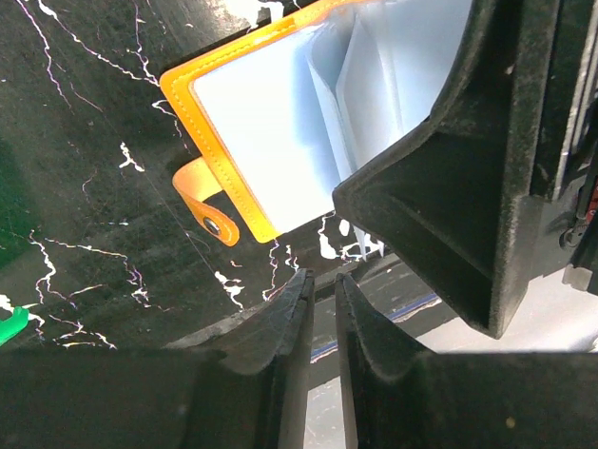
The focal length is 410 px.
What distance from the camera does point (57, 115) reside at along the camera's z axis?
16.2cm

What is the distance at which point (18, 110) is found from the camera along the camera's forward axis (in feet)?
0.516

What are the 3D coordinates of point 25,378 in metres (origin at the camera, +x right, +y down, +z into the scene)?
(-0.022, 0.012, 0.034)

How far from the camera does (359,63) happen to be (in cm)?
17.4

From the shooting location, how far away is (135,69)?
160 millimetres

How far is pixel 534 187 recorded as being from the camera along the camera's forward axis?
75 millimetres

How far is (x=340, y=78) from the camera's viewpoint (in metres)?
0.178

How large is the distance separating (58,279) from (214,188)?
0.298ft

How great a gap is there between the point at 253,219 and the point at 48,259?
0.323 feet

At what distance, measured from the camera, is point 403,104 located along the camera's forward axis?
196 mm

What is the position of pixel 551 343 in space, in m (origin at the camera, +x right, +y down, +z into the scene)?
(0.352, 0.166, 0.541)

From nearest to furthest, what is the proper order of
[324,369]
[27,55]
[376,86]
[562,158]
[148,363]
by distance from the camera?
[148,363], [562,158], [27,55], [376,86], [324,369]

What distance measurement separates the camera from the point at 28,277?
20.6 centimetres

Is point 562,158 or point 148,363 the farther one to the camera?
point 562,158

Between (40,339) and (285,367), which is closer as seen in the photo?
(285,367)

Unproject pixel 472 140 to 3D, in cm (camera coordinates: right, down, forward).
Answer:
(4.1, -2.0, 9.4)

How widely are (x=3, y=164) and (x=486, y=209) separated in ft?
0.581

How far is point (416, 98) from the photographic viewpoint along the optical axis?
196 mm

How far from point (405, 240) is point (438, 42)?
0.101 meters

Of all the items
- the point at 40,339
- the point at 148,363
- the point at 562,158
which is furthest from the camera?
the point at 40,339

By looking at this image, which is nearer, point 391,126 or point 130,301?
point 391,126

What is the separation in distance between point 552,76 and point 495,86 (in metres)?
0.018

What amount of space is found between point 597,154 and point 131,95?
15.8cm
